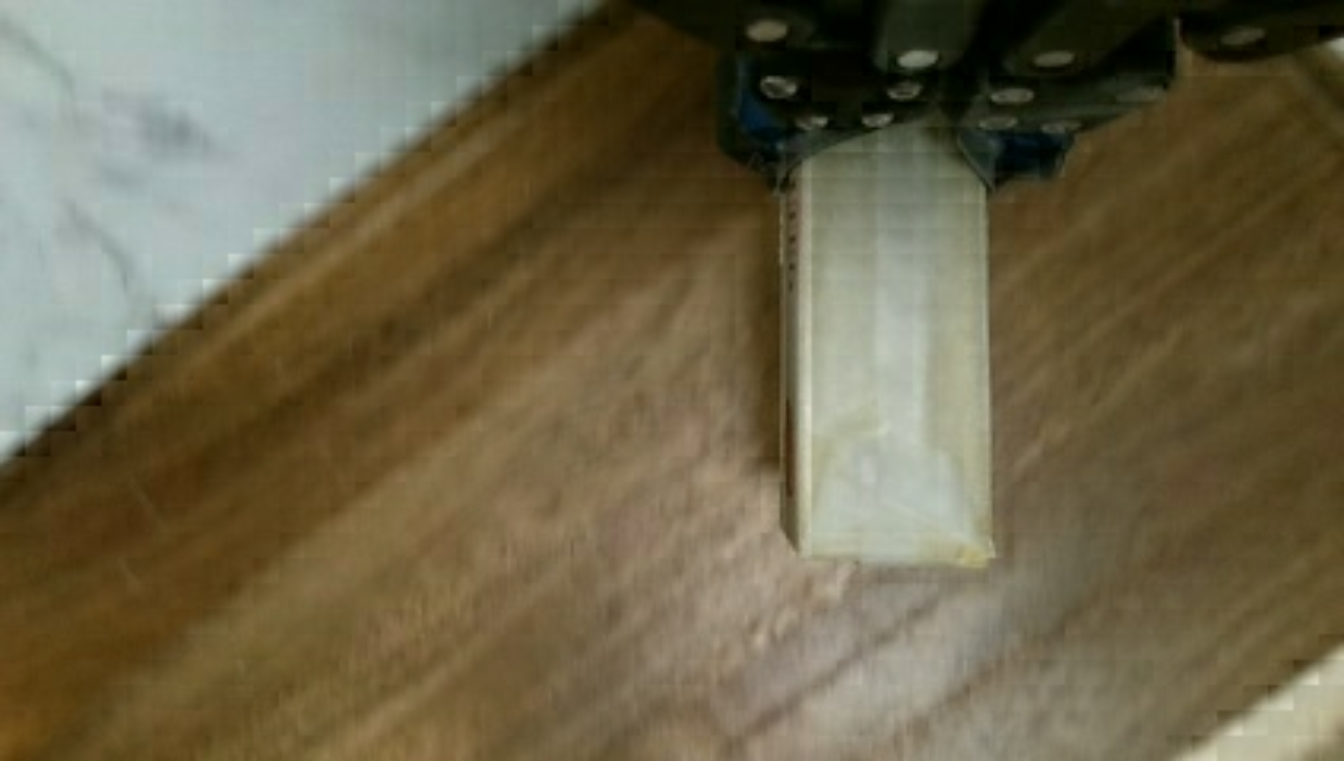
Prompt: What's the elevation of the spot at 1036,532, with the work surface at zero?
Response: approximately 0.0 inches

